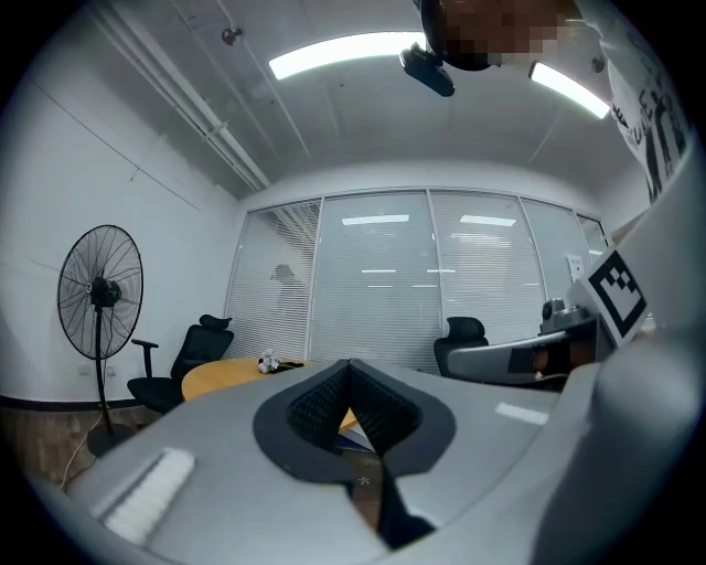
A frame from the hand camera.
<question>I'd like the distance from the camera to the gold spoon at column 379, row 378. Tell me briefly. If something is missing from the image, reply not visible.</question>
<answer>not visible</answer>
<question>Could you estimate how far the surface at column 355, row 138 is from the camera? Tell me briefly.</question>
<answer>It's 2.0 m away.</answer>
